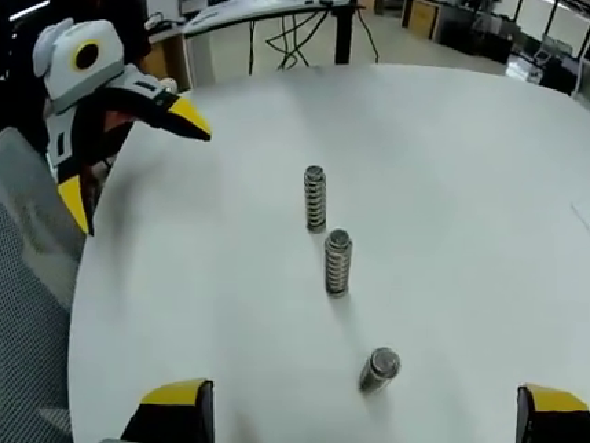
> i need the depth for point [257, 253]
232 mm or so.
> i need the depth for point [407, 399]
145 mm or so.
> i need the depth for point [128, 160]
363 mm or so.
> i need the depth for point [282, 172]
298 mm or so.
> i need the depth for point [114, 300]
215 mm or so.
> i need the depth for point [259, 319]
193 mm or so.
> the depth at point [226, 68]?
2475 mm.
